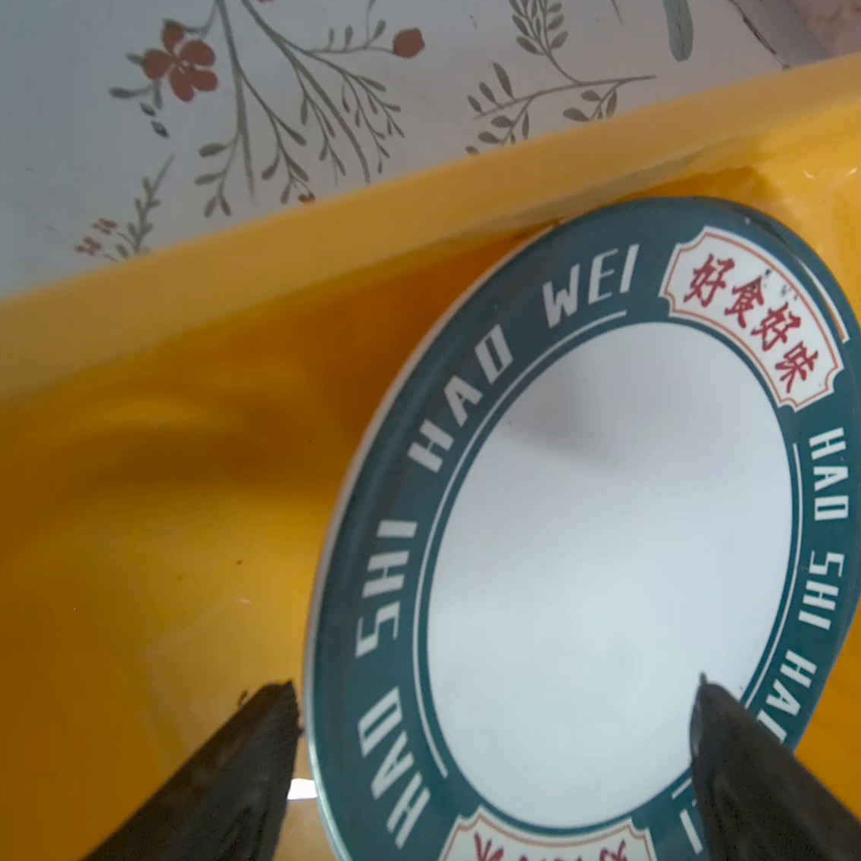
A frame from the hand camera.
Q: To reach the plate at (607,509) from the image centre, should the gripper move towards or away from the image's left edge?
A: Away from
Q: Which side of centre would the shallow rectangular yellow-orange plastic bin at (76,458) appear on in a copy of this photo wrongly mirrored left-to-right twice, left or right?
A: Left
